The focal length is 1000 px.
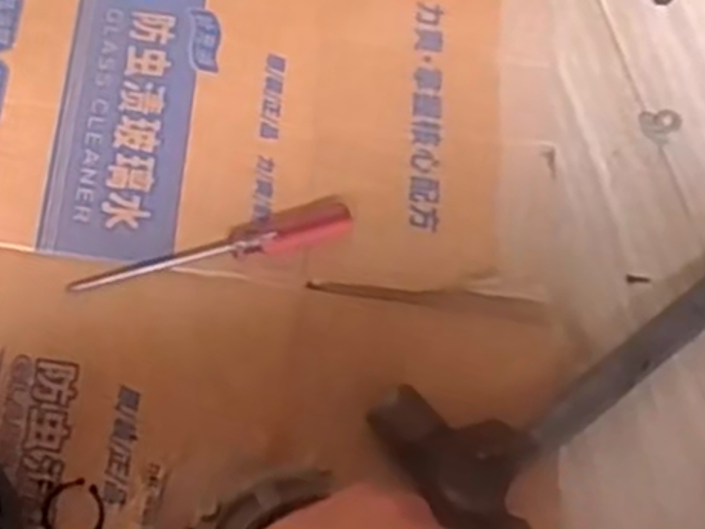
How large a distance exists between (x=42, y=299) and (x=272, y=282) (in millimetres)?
154

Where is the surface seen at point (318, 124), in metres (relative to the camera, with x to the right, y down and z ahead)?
(-0.026, -0.100, 0.718)

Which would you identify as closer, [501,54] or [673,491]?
[673,491]

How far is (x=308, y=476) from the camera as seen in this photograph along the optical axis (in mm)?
530

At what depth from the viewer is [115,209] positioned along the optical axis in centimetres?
66.5

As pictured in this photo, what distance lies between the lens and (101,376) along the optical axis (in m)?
0.627

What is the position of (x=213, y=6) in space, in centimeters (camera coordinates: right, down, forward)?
(-10.3, -19.2, 72.8)

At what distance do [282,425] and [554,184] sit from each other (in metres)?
0.261

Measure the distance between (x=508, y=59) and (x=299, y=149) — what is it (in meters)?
0.176

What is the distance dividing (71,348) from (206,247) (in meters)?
0.113

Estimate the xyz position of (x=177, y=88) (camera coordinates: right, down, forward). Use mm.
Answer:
(-126, -127, 703)

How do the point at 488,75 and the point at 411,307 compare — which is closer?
the point at 411,307

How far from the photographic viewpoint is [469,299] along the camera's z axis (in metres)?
0.698

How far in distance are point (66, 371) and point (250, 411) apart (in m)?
0.121

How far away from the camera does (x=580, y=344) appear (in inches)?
27.97

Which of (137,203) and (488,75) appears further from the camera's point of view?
(488,75)

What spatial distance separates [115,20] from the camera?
71.0cm

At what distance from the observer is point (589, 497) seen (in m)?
0.669

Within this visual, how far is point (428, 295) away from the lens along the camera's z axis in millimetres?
694

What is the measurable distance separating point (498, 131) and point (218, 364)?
0.874 feet

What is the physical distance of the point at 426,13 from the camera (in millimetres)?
770
